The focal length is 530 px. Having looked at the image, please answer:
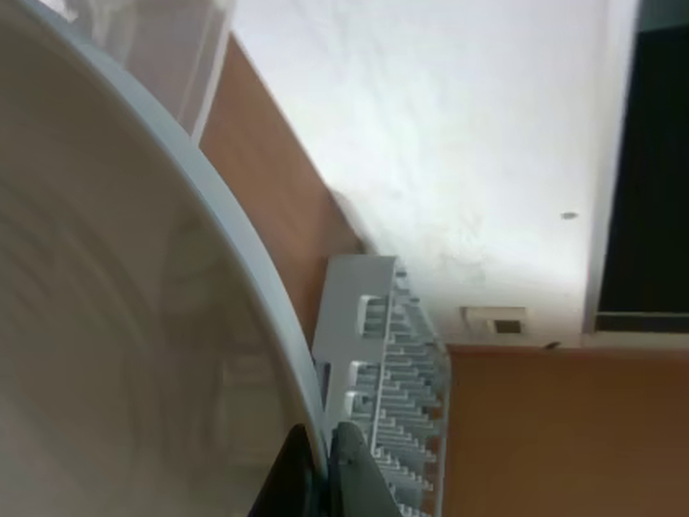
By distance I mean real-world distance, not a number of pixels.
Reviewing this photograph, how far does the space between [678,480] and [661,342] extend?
275mm

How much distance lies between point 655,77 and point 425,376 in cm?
61.5

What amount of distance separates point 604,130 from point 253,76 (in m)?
0.41

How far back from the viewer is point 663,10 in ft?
1.62

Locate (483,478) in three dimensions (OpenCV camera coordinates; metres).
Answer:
(0.297, 0.472, 1.145)

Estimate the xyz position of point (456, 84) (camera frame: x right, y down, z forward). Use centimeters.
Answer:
(12.2, -19.0, 58.6)

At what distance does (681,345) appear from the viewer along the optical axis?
1142 millimetres

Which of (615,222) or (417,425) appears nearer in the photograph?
(615,222)

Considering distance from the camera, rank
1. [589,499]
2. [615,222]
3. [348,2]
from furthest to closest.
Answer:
[589,499], [615,222], [348,2]

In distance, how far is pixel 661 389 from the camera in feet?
3.75

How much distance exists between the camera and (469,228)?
0.84 m

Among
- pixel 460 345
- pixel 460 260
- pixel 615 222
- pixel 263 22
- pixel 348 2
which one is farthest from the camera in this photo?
pixel 460 345

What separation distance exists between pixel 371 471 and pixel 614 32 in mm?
552

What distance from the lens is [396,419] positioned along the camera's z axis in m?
0.84

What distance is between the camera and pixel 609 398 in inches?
45.79

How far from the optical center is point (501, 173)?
2.318 feet

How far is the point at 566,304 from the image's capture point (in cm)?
102.8

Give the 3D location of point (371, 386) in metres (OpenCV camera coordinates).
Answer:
(0.035, 0.167, 0.694)

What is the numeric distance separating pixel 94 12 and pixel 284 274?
1.194 feet

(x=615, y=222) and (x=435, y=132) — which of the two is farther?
(x=615, y=222)

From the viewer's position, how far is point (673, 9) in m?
0.49

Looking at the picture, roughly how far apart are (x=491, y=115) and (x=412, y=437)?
1.801 feet

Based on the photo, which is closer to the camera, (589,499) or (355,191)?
(355,191)
